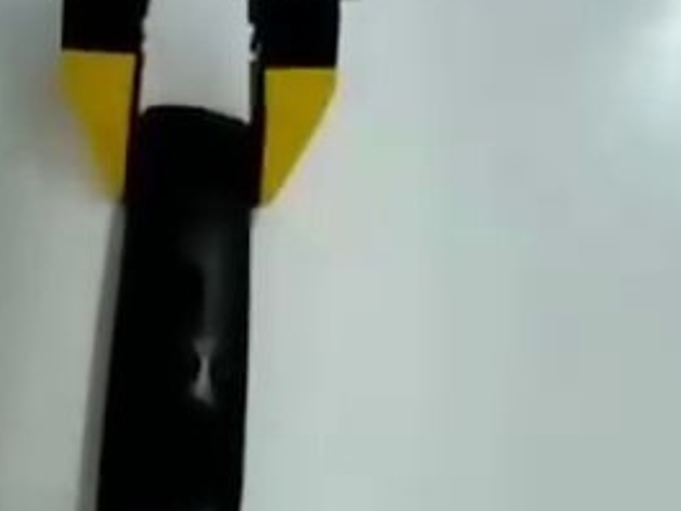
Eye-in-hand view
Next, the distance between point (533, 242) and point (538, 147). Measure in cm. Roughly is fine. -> 5cm
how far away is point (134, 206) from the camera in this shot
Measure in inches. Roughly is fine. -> 6in
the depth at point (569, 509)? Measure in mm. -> 177mm
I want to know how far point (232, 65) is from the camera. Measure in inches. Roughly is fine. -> 8in
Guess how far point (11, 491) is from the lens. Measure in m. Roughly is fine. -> 0.11m
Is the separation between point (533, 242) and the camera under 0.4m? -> yes
